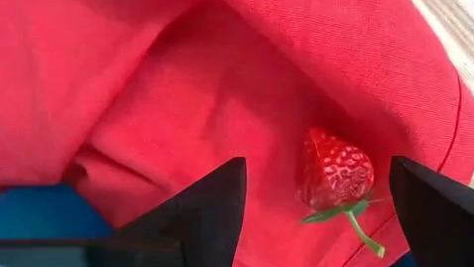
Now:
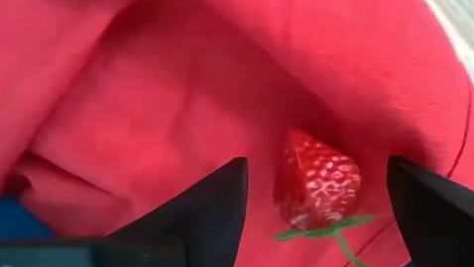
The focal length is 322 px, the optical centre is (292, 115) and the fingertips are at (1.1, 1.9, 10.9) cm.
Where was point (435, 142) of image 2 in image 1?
[429, 135]
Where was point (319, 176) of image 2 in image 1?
[335, 162]
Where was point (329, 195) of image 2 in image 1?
[343, 178]
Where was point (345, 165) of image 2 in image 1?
[357, 154]
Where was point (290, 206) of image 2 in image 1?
[309, 188]
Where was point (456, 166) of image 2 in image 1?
[448, 157]
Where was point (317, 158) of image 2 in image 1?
[333, 148]
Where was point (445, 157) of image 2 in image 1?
[438, 148]
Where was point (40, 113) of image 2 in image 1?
[96, 112]
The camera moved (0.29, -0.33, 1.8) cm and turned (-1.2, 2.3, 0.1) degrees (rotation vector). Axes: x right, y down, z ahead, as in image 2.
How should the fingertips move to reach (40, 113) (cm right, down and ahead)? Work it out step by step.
Same point in image 1: (96, 112)
Lens distortion: small
Without the rotation = (96, 112) rotated by (1.2, -2.3, -0.1) degrees = (78, 105)
Parallax in x = 78 − 40 = 38 px
Pixels from centre = 78 − 292 = -214 px
Depth = (focal length × move right − pixels from centre × move ahead) / parallax = (322 × 0.29 − (-214) × 1.8) / 38 = (93.38 − (-385.2)) / 38 = 478.58 / 38 = 12.6 cm
Right of the camera = (x − centre x) × depth / focal length = (40 − 292) × 12.6 / 322 = -9.9 cm
Down from the camera = (y − centre y) × depth / focal length = (113 − 115) × 12.6 / 322 = -0.1 cm
Offset = (right, down, depth) − fingertips = (-9.9, -0.1, 12.6) − (1.1, 1.9, 10.9) = (-11.0, -2.0, 1.7) cm
Is that point where the fingertips would close? no
